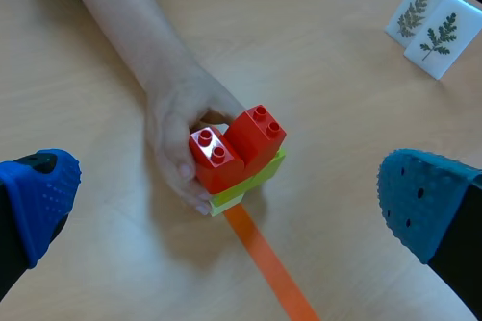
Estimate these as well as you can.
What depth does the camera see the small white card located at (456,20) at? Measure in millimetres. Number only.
442
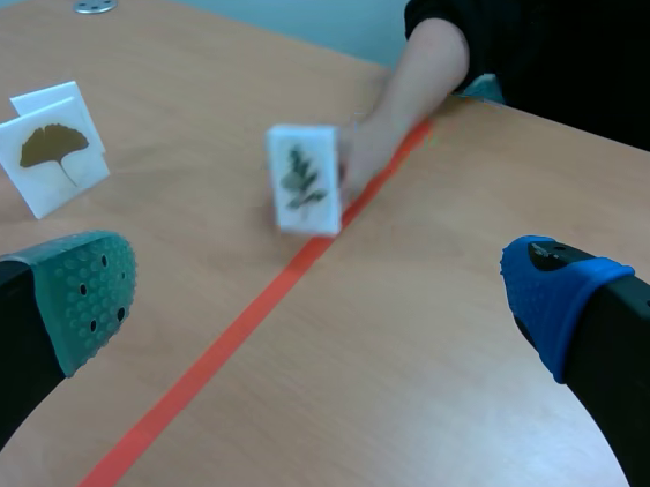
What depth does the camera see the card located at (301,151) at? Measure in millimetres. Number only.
372
